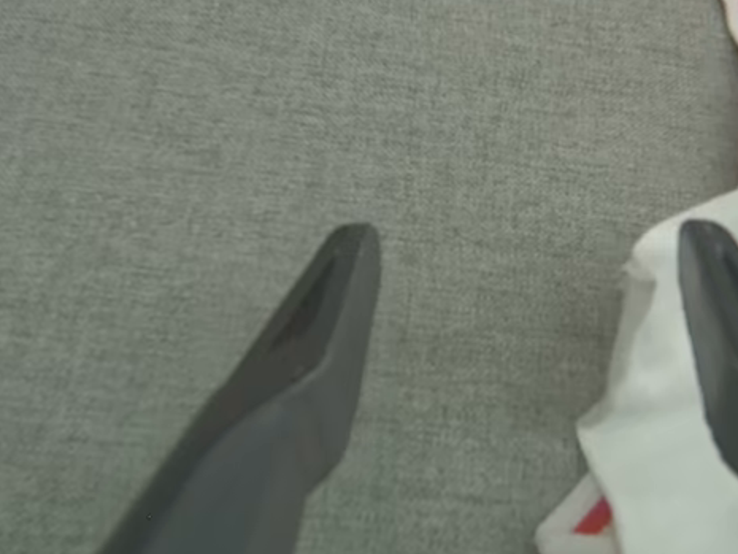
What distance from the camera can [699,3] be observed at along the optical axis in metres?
0.167

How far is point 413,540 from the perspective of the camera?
128mm

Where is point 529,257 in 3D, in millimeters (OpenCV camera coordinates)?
(30, -4, 144)

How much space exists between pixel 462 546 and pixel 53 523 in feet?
0.207

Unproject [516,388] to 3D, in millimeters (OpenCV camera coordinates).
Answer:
(26, 19, 135)

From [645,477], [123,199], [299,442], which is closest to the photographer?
[299,442]

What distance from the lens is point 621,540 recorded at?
0.123 metres

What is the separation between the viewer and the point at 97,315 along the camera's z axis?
0.141 meters

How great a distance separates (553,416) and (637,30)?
9.0cm

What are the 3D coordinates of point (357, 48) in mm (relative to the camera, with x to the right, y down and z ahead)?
(-2, -48, 161)

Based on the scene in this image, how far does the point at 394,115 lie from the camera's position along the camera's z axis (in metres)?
0.155

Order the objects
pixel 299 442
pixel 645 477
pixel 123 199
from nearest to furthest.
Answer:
pixel 299 442
pixel 645 477
pixel 123 199

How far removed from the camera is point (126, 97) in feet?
0.515

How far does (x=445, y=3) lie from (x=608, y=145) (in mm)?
49

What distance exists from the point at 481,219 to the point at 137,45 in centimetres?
7.9

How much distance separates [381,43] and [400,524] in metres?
0.095

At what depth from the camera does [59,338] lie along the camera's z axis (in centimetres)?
14.0

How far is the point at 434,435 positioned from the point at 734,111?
9.5 centimetres

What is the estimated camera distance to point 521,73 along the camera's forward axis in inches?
6.27

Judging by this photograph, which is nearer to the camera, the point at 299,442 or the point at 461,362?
the point at 299,442

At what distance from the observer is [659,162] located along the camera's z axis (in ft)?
0.496

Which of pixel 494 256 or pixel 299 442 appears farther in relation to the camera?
pixel 494 256

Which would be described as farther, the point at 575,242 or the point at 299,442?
the point at 575,242
